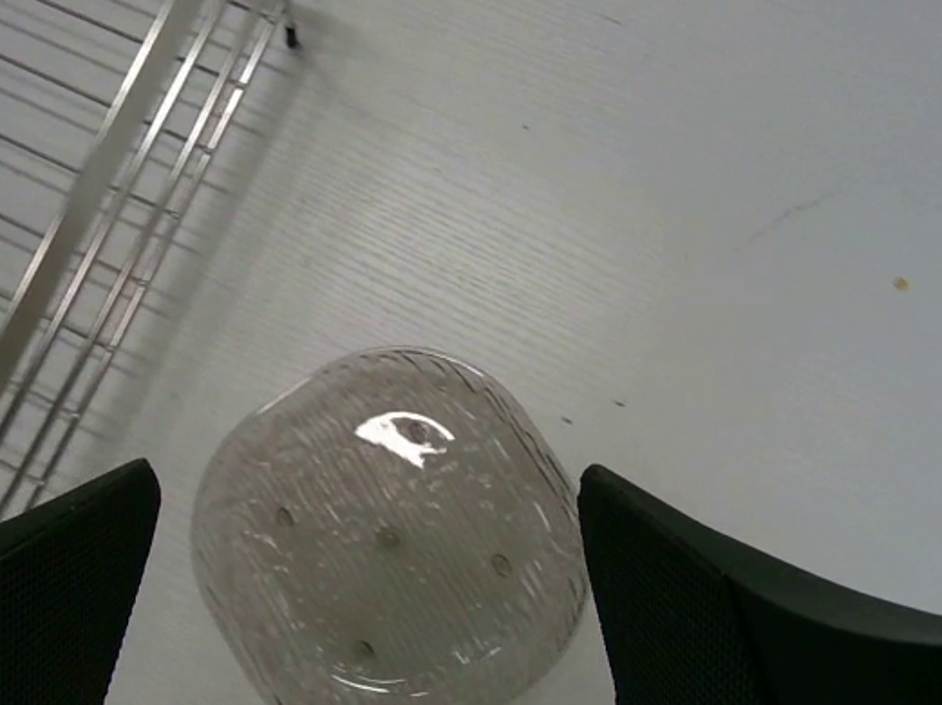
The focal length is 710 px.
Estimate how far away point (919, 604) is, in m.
0.270
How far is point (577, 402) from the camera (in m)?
0.289
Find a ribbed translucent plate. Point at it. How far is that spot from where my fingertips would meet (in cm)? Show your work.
Where the fingertips would meet: pixel (366, 479), depth: about 14.9 cm
Ribbed translucent plate: pixel (387, 572), depth: about 28.9 cm
Forward = object depth - fingertip depth = 28.9 - 14.9 = 14.0 cm
Right of the fingertips: about 0.3 cm
Down from the fingertips: about 5.3 cm
Straight-line distance = sqrt(forward^2 + right^2 + down^2) = sqrt(14.0^2 + 0.3^2 + 5.3^2) = 15.0 cm
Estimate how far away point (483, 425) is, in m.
0.291
